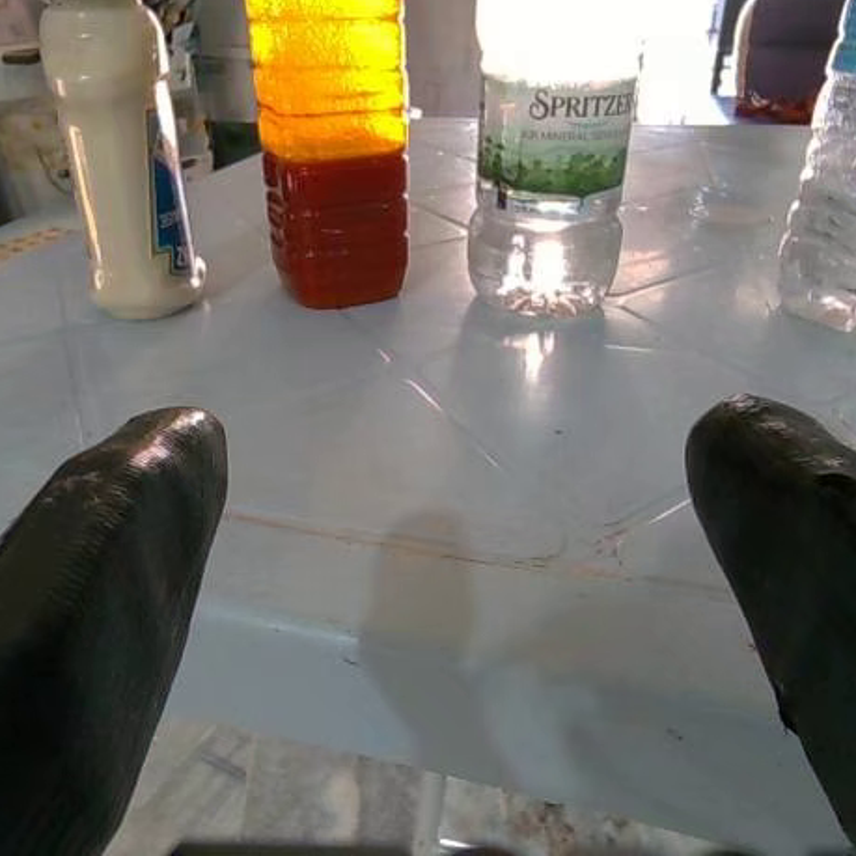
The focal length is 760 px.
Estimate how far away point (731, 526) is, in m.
0.088
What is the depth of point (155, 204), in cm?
29.2
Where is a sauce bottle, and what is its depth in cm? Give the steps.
Pixel: (105, 62)
Endpoints: (68, 144), (175, 125)
Size in pixels = √((175 − 68)² + (144 − 125)²) = 109 px
Actual size ≈ 4.0 cm
Distance = focal length × actual size ÷ size in pixels = 760 × 4.0 ÷ 109 = 27.9 cm
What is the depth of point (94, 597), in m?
0.062
